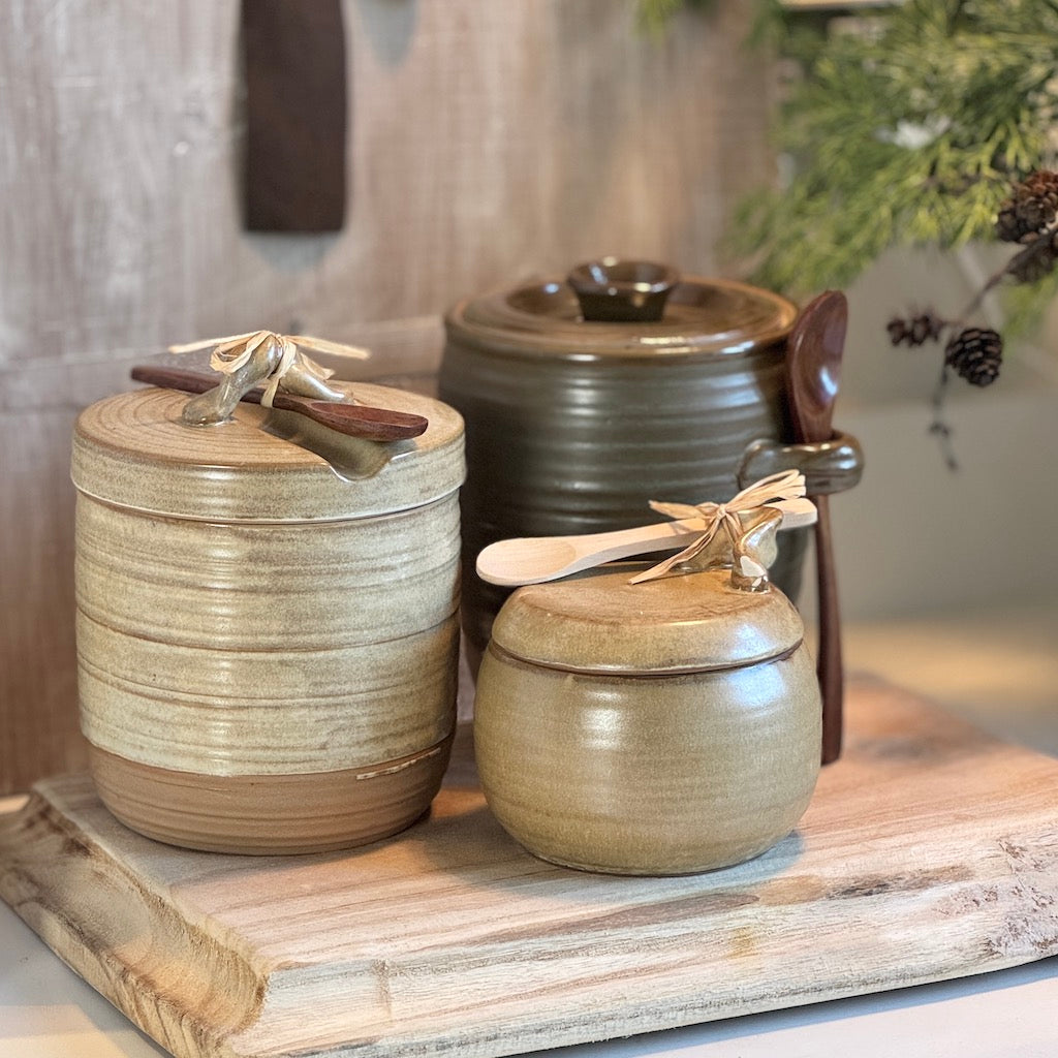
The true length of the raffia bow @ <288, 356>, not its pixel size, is seven centimetres.
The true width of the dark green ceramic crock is fourteen centimetres.
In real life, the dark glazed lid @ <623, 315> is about thirteen centimetres long.
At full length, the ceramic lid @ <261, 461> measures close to thirteen centimetres.
